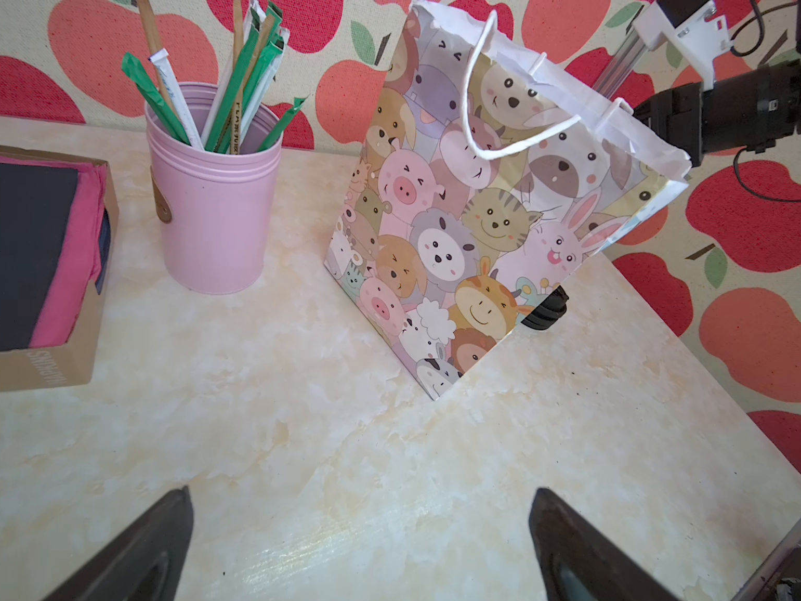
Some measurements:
(1) in this photo, which way does the cardboard box located at (56,367) have to slide to end up at the animal-print gift bag located at (510,170): right or left?
Solution: right
(2) In the picture, does the path from the animal-print gift bag located at (510,170) to the cardboard box located at (56,367) go down or up?
Solution: down
(3) If we drive the gripper forward 0.5 m, do the fingertips stop short of the point where they'd be even with the animal-print gift bag located at (510,170)? Answer yes or no.
Solution: no
